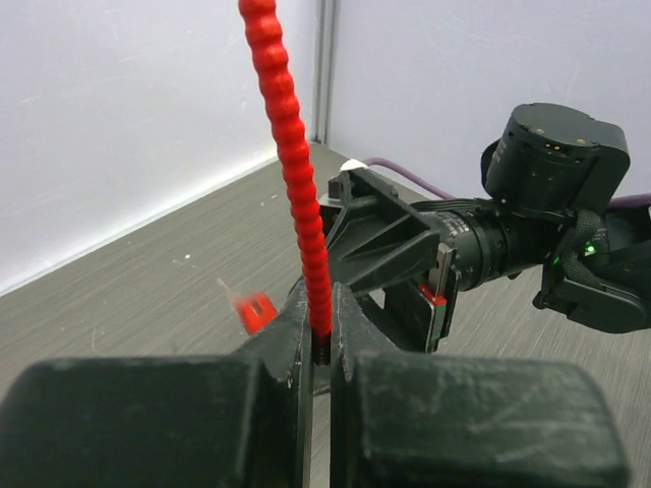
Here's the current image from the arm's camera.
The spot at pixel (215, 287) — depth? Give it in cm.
54.7
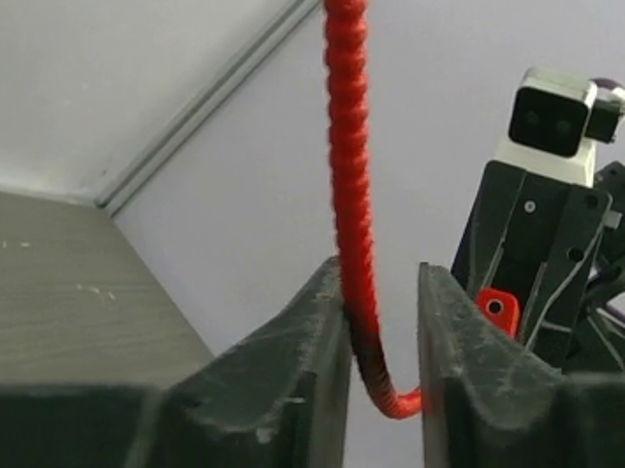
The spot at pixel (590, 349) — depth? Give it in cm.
41.5
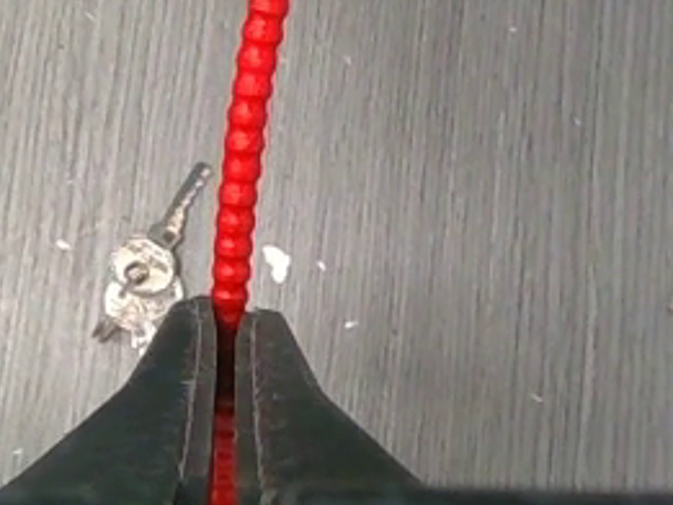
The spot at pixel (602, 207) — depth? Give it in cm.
29.8
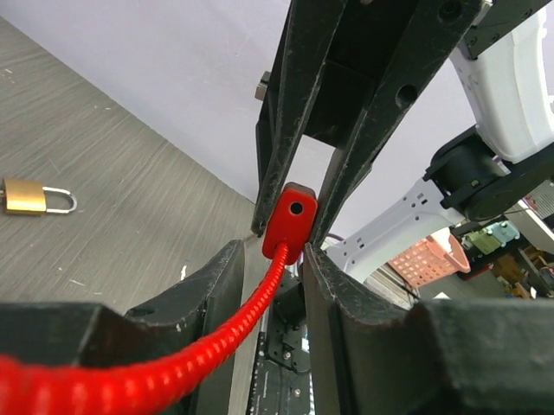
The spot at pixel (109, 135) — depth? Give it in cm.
59.4
